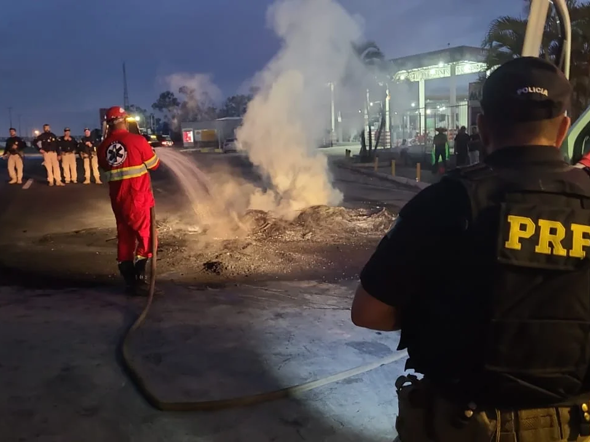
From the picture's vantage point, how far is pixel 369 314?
1.58 m

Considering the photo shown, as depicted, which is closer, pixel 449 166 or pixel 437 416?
pixel 437 416

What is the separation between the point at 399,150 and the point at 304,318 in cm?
2832

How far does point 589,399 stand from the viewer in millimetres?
1553

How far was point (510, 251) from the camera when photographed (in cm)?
140

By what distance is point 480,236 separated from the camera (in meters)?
1.42

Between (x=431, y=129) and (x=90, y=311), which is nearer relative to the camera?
(x=90, y=311)

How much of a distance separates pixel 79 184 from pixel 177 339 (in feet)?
48.1

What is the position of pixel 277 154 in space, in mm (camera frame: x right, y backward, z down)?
(-363, -11361, -1383)

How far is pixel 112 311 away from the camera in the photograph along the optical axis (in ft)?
16.7

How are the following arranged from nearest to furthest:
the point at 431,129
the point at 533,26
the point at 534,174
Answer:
1. the point at 534,174
2. the point at 533,26
3. the point at 431,129

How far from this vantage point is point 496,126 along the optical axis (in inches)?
61.1

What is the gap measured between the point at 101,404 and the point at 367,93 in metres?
14.4

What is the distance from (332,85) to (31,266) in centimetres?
767

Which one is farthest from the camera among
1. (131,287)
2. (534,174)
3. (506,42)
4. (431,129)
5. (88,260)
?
(431,129)

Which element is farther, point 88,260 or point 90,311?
point 88,260

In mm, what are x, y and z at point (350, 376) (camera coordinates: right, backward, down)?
(369, -3674, 1046)

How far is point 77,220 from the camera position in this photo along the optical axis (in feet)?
34.7

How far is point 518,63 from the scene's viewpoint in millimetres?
1532

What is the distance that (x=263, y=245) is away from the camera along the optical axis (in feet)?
25.9

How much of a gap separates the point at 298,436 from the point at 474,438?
66.9 inches

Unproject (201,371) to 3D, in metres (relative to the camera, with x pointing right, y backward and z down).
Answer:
(-0.64, -3.77, 1.04)

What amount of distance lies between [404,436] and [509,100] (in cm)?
104
